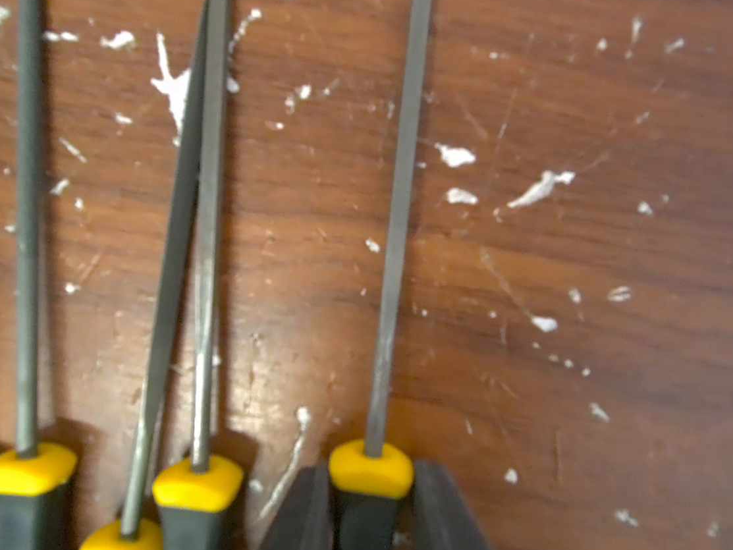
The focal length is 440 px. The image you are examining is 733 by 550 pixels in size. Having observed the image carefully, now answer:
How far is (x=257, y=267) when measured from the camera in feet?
0.32

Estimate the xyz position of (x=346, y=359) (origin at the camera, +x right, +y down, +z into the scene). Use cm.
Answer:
(-0.5, 1.7, 10.0)

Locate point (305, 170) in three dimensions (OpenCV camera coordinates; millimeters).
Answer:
(-14, -22, 96)

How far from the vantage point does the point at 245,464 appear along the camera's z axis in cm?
10.3

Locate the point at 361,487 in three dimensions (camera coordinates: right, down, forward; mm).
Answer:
(-1, 41, 96)

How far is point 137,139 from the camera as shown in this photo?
96 mm

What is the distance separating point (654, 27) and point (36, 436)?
0.16 metres

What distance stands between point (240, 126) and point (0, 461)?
0.289 ft

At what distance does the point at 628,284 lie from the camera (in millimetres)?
97

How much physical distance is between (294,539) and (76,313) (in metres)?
0.07

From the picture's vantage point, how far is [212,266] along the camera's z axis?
0.319 ft

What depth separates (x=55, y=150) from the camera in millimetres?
97

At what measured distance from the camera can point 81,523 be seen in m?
0.11

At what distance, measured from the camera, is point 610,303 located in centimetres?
9.8

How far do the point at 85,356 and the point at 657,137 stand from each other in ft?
0.44

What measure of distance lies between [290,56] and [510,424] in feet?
0.29

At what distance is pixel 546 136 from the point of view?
94mm

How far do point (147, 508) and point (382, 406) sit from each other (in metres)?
0.06
